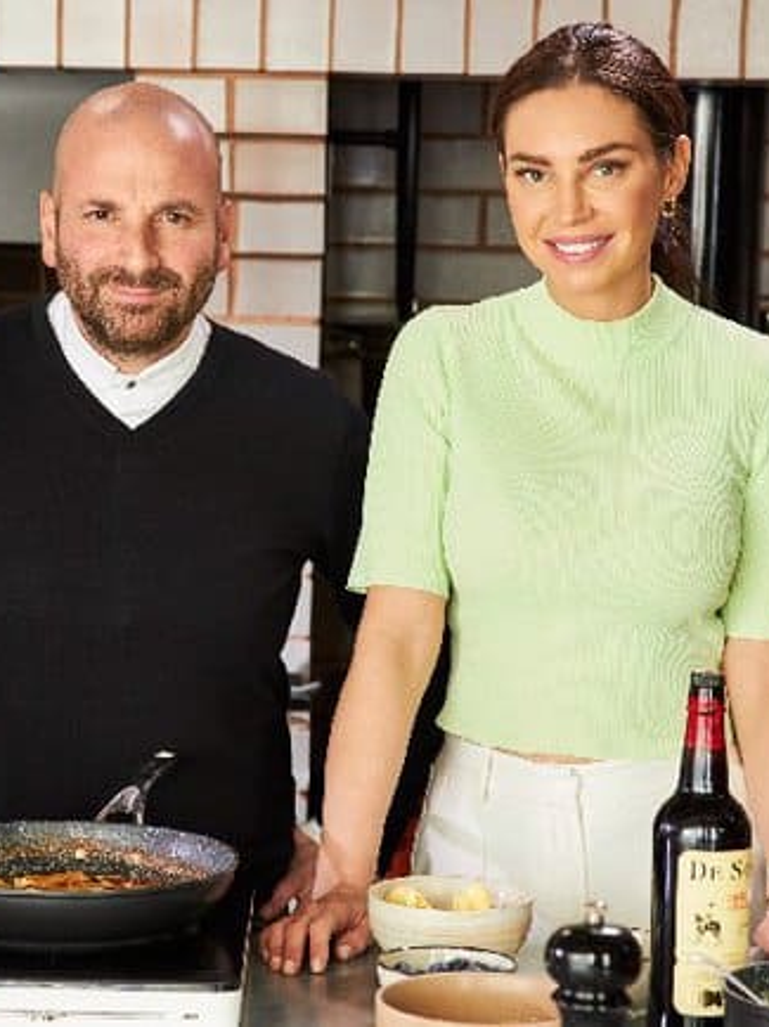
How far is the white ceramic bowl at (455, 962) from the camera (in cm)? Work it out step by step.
Edge pixels: (375, 971), (514, 958)
Actual size ~ 11.6 cm
Size in pixels = sqrt((514 - 375)**2 + (971 - 958)**2) = 140 px
Focal length ~ 2480 px
Depth = focal length * actual size / size in pixels = 2480 * 11.6 / 140 = 205.5 cm
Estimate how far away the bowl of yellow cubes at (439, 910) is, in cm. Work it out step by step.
Edge pixels: (368, 911), (532, 918)
Actual size ~ 14.2 cm
Size in pixels = sqrt((532 - 368)**2 + (918 - 911)**2) = 164 px
Depth = focal length * actual size / size in pixels = 2480 * 14.2 / 164 = 214.7 cm
